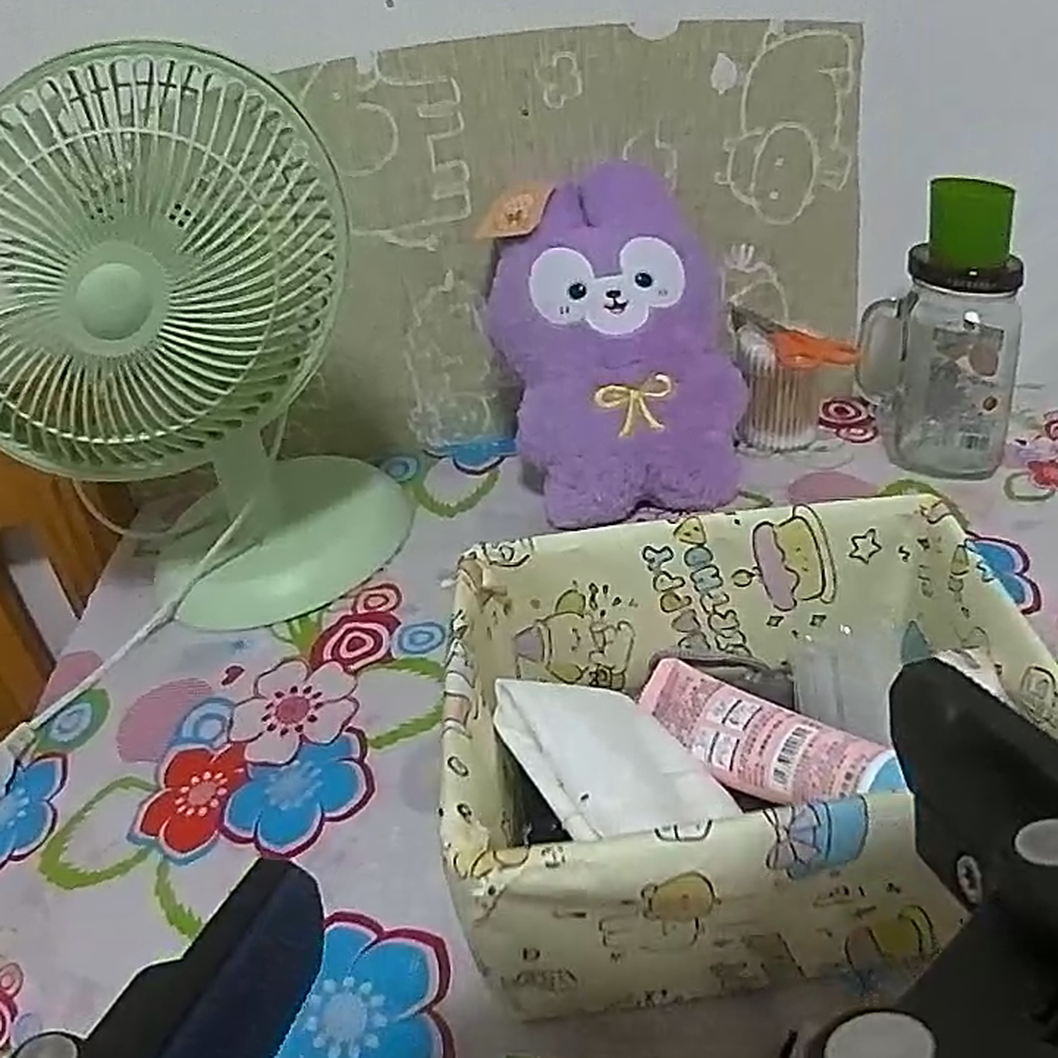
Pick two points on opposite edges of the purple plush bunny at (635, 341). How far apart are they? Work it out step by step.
Actual size ≈ 13.1 cm
Edges: (513, 370), (724, 320)
Size in pixels = √((724 - 513)² + (370 - 320)²) = 217 px
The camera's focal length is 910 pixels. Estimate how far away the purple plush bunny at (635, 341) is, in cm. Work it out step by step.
Depth = focal length · actual size / size in pixels = 910 · 13.1 / 217 = 54.9 cm
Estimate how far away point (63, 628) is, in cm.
64.9
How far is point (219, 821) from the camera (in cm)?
36.9
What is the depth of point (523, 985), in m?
0.264
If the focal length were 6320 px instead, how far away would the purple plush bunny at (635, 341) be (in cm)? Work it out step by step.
Depth = focal length · actual size / size in pixels = 6320 · 13.1 / 217 = 381.5 cm
